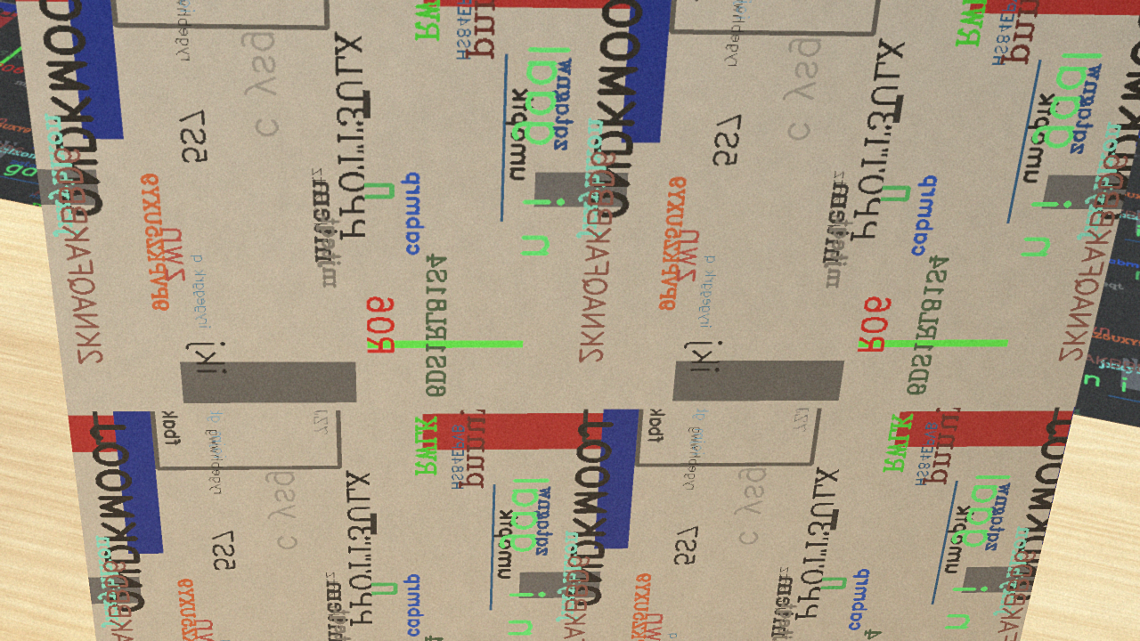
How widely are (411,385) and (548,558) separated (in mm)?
44

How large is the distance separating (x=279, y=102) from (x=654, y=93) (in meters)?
0.055

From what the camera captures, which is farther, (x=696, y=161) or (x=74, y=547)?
(x=74, y=547)

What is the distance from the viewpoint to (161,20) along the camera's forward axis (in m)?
0.269

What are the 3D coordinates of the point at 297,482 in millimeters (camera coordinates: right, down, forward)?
(-46, 27, 316)

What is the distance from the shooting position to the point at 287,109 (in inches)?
10.95

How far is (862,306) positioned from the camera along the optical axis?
30.4cm

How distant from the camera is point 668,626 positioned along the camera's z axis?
34.0 cm

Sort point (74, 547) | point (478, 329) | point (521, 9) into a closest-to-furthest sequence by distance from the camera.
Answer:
1. point (521, 9)
2. point (478, 329)
3. point (74, 547)

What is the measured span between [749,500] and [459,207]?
7.7 centimetres

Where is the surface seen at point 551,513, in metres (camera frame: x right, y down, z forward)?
(-0.003, 0.033, 0.323)

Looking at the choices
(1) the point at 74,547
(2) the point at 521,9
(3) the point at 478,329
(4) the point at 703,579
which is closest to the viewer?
(2) the point at 521,9

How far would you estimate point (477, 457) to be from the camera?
1.036ft

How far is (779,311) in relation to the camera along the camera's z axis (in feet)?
0.996

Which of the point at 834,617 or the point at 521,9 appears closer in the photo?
the point at 521,9

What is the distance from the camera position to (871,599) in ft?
1.114

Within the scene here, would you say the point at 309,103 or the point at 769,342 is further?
the point at 769,342

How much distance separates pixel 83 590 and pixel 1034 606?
22.5 centimetres

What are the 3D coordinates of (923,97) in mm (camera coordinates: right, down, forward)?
(53, -33, 284)

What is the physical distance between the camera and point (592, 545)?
328 mm

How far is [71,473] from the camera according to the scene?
479 mm

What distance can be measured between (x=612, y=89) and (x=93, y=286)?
0.086 meters

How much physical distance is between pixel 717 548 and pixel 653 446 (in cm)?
2.6
